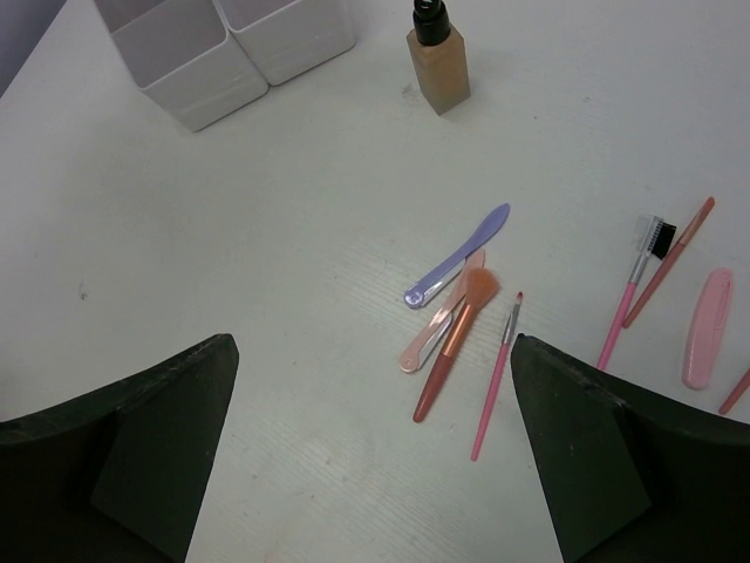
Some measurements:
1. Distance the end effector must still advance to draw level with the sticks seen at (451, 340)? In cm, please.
9.9 centimetres ahead.
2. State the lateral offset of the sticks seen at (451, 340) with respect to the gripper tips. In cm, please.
It's 5.6 centimetres right.
